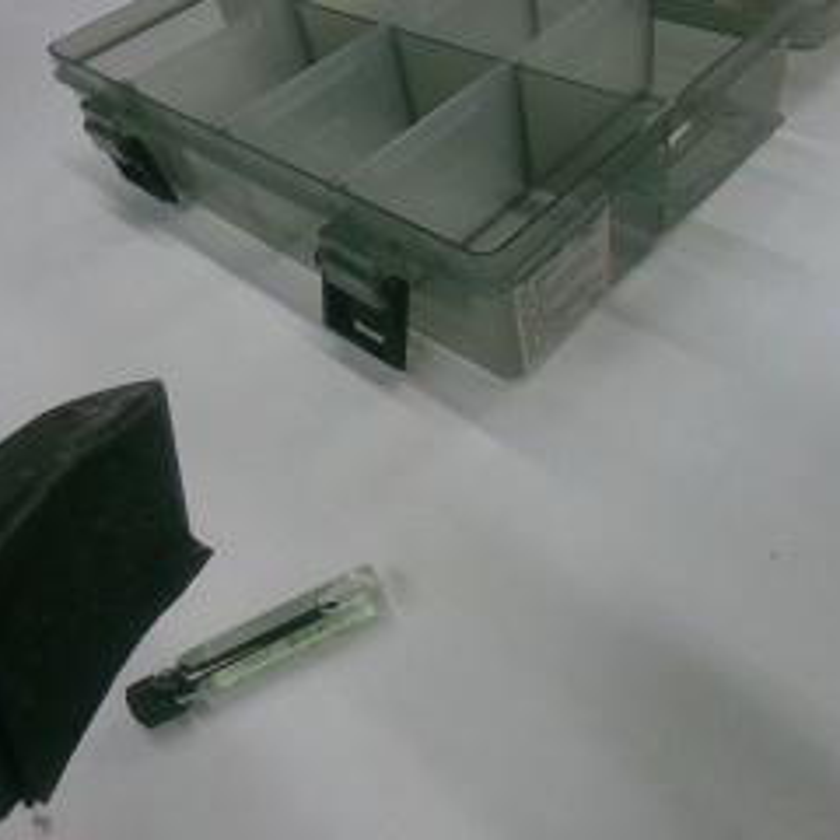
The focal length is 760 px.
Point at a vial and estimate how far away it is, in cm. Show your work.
Position in the image: (260, 645)
Edge pixels: (130, 711), (380, 584)
Apparent size = √((380 - 130)² + (711 - 584)²) = 280 px
Actual size ≈ 5.2 cm
Distance from the camera = focal length × actual size / apparent size = 760 × 5.2 / 280 = 14.1 cm
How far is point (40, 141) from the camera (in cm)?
29.6
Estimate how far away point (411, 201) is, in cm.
19.5
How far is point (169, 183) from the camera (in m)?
0.242
